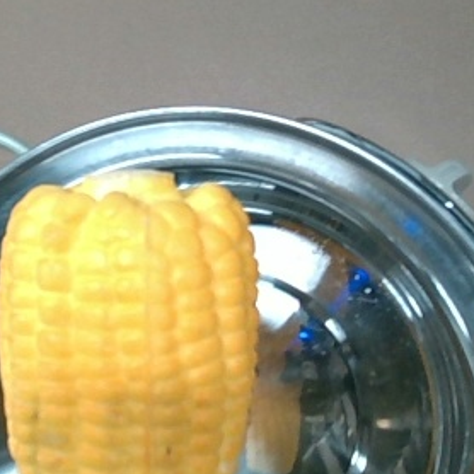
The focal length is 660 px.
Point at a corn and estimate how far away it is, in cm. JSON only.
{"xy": [127, 292], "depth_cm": 11.6}
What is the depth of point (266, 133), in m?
0.22
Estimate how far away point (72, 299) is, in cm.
11.7
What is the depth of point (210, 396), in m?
0.12
